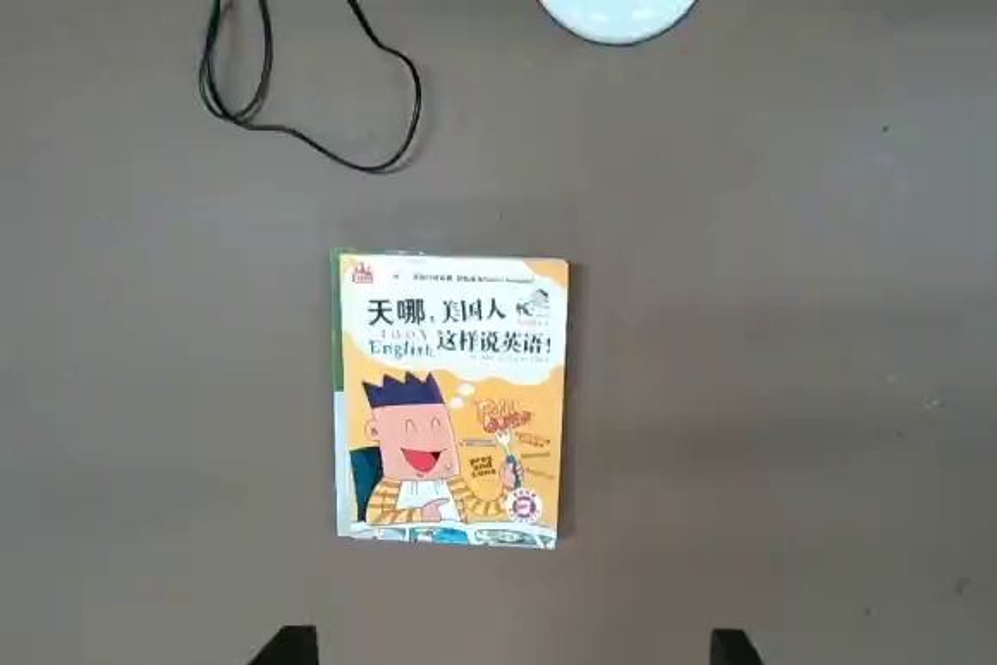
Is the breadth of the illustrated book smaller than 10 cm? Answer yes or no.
no
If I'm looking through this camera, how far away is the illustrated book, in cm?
53.6 cm
